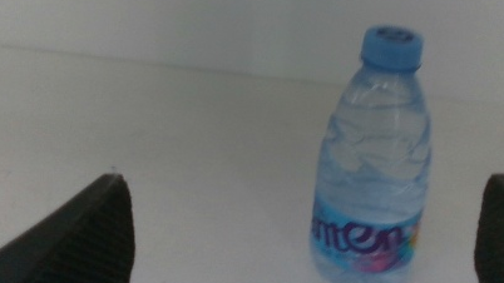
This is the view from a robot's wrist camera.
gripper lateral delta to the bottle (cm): 4.9 right
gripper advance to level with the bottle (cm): 17.2
